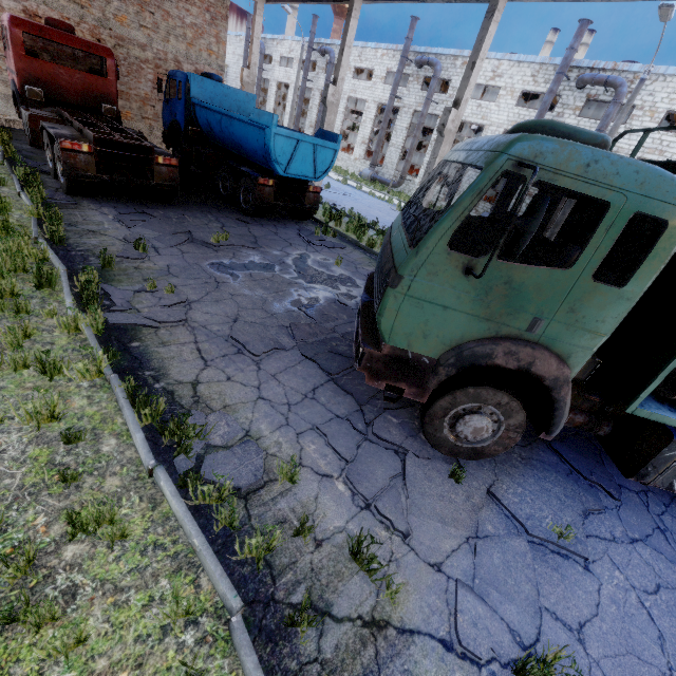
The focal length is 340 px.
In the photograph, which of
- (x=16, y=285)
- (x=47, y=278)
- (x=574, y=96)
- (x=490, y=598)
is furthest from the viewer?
(x=574, y=96)

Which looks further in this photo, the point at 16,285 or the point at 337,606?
the point at 16,285

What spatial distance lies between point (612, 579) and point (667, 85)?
28.5 meters

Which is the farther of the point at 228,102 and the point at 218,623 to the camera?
the point at 228,102

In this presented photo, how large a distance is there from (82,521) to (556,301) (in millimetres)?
4596

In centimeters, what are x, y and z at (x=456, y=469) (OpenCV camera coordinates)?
(147, 162, 417)

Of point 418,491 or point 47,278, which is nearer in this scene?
point 418,491

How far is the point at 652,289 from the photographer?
148 inches

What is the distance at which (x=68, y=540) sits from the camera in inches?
107

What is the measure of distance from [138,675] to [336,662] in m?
1.34

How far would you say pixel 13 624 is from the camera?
2244 mm

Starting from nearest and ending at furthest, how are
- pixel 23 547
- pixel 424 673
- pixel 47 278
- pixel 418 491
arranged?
pixel 23 547 → pixel 424 673 → pixel 418 491 → pixel 47 278

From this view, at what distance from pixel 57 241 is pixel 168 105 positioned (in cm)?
1129

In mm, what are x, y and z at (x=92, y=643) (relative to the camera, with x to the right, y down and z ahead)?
(-1648, 2051, 2268)

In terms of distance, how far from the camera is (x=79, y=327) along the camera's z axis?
4746 millimetres

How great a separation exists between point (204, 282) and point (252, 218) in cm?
596

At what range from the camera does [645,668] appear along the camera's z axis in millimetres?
3039

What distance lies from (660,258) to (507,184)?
293cm

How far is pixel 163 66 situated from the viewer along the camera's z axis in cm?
1606

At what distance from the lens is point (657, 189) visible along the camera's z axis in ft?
9.28

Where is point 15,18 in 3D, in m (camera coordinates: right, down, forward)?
(-9.85, -9.76, 10.32)

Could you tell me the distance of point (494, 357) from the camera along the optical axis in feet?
12.0

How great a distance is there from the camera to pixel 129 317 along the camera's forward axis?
529cm
